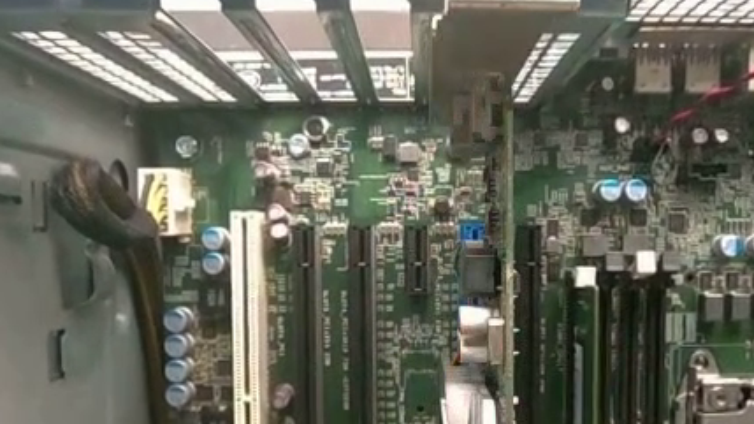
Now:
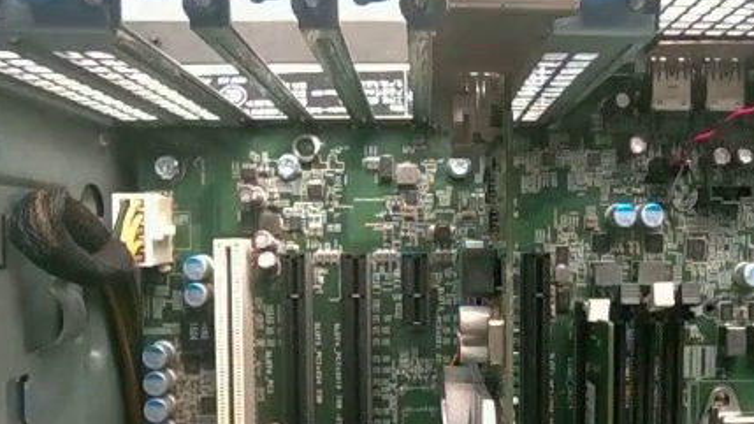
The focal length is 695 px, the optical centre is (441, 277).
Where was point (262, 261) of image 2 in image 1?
[275, 232]
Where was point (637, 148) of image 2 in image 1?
[621, 128]
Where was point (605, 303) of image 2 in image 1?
[592, 270]
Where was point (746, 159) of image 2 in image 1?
[722, 138]
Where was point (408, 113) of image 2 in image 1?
[410, 96]
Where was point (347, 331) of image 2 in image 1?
[353, 298]
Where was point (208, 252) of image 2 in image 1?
[224, 224]
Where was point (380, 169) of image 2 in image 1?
[384, 148]
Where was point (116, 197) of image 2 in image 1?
[142, 172]
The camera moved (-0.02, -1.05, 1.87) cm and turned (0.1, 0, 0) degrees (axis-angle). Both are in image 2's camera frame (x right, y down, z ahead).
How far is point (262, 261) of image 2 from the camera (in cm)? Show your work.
Match in image 1: (275, 232)
Lens distortion: small
With the camera's turn undone = (275, 232) rotated by (-0.1, 0, 0) degrees = (275, 233)
Disparity in y = 233 − 261 = -28 px
Pixels from centre = 233 − 277 = -44 px
Depth = (focal length × move down − pixels from centre × move ahead) / disparity = (695 × (-1.05) − (-44) × 1.87) / (-28) = (-729.75 − (-82.28)) / (-28) = -647.47 / (-28) = 23.1 cm
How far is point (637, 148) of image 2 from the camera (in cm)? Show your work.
Match in image 1: (621, 128)
Lens distortion: small
With the camera's turn undone = (621, 128) rotated by (-0.1, 0, 0) degrees = (621, 129)
Disparity in y = 129 − 148 = -19 px
Pixels from centre = 129 − 277 = -148 px
Depth = (focal length × move down − pixels from centre × move ahead) / disparity = (695 × (-1.05) − (-148) × 1.87) / (-19) = (-729.75 − (-276.76)) / (-19) = -452.99 / (-19) = 23.8 cm
